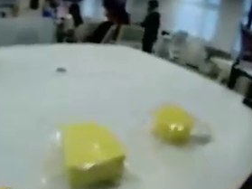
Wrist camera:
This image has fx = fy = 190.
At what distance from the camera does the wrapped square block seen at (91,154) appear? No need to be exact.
Approximately 9in.
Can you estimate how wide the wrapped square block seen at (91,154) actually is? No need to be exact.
Something like 3in.
